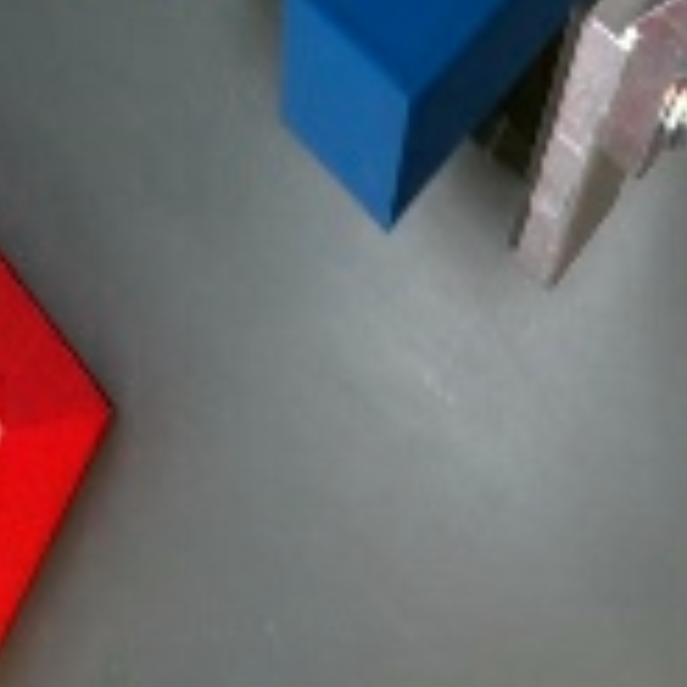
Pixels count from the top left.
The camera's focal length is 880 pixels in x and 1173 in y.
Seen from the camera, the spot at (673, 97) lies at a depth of 11.0 cm.
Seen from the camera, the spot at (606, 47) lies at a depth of 10.7 cm.
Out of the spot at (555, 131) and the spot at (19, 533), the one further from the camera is the spot at (19, 533).
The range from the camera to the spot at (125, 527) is 28.1 cm.
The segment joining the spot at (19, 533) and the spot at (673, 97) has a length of 22.3 cm.
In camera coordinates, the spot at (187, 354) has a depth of 27.3 cm.
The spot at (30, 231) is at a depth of 29.4 cm.
